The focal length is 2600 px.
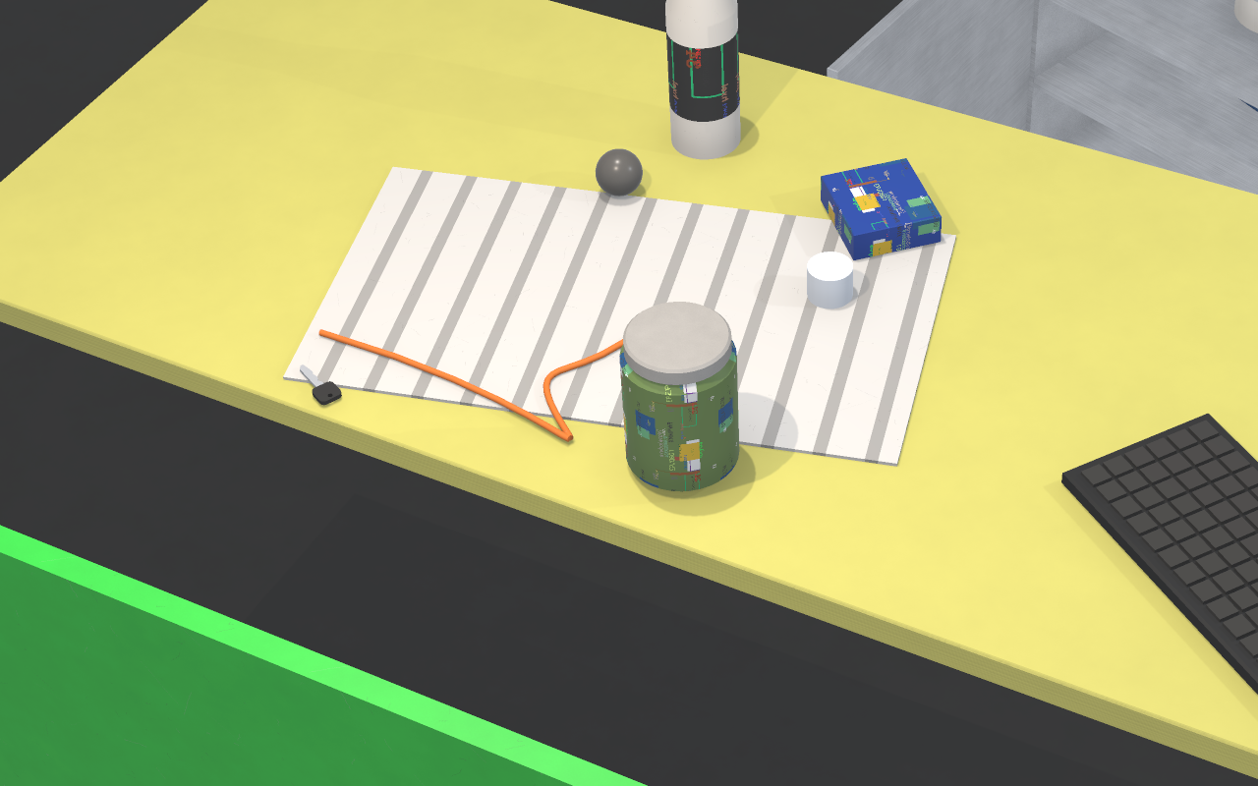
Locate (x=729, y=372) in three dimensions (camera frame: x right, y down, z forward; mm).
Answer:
(72, -14, 1864)

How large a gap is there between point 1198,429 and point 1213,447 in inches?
0.82

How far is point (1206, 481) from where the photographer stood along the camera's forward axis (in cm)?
188.4

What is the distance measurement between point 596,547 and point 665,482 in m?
1.28

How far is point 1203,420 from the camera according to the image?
193.7cm

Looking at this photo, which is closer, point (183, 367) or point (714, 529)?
point (714, 529)

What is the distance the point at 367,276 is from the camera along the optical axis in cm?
212.5

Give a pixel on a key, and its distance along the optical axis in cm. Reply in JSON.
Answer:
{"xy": [321, 388], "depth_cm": 202.1}

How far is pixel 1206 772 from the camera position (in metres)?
2.89

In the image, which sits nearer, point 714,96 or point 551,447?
point 551,447

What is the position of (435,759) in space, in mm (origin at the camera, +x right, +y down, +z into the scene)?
(-120, 228, 1610)

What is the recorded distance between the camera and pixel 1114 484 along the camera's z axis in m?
1.89

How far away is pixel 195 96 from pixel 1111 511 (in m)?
0.94

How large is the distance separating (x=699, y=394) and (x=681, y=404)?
0.048 ft

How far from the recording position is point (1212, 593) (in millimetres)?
1803

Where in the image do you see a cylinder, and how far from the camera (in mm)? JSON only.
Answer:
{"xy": [829, 280], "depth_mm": 2048}

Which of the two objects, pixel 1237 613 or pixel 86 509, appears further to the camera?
pixel 86 509

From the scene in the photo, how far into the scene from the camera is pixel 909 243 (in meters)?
2.11

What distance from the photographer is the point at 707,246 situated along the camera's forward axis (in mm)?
2133
